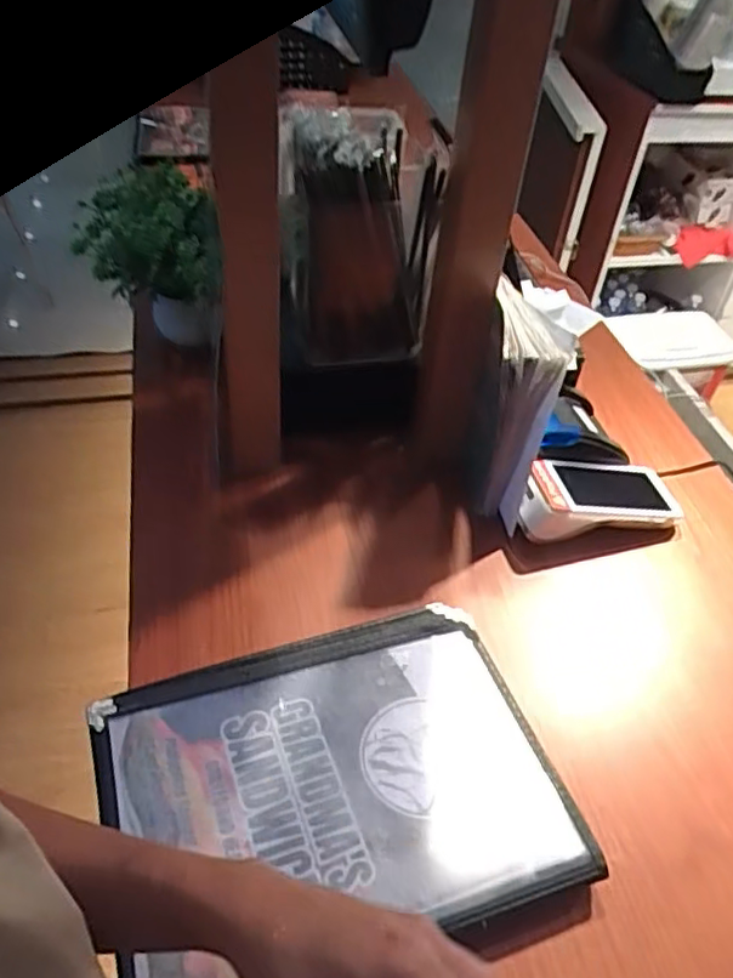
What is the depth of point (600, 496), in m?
0.740
